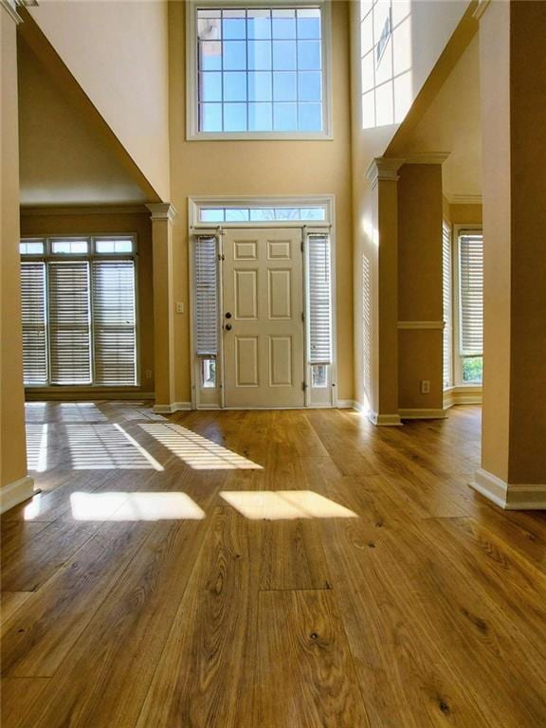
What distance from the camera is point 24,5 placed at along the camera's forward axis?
1.77 m

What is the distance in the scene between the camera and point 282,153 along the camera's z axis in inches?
182

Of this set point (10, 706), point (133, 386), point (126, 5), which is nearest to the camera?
point (10, 706)

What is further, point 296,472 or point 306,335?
point 306,335

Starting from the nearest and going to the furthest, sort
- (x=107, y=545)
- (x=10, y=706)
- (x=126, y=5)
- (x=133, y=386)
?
(x=10, y=706), (x=107, y=545), (x=126, y=5), (x=133, y=386)

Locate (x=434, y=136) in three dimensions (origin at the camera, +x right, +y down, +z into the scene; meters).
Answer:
(1.32, -1.85, 3.33)

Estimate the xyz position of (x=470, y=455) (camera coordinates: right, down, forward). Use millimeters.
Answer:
(1230, 569, 2547)

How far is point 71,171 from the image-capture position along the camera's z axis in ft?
13.9

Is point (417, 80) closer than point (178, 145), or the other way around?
point (417, 80)

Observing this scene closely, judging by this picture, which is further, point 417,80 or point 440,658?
point 417,80

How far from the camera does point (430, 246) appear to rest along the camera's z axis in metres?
3.82

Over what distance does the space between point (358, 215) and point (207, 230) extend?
1.67m

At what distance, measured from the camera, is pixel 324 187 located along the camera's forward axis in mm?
4605

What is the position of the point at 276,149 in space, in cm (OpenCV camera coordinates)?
(4, -242, 462)

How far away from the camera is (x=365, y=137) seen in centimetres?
400

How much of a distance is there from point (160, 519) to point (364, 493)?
0.90 metres

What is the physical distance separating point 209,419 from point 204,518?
7.99 ft

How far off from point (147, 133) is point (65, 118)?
2.25ft

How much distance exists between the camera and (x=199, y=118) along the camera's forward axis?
4676 mm

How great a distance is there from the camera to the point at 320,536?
145 centimetres

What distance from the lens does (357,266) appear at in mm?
4344

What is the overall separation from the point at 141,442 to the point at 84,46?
2.52 meters

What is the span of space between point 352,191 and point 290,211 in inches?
28.3
